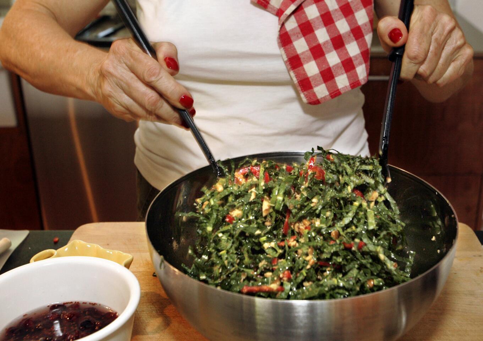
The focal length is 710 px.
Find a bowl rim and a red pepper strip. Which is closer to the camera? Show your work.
Bowl rim: at (299, 301), depth: about 66.0 cm
Red pepper strip: at (260, 289), depth: about 72.9 cm
Depths: 66.0 < 72.9
Closer to the camera: bowl rim
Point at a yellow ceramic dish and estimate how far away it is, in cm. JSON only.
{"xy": [85, 251], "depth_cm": 87.7}
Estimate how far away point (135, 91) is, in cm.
89.4
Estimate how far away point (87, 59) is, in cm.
98.6
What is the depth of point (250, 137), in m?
1.11
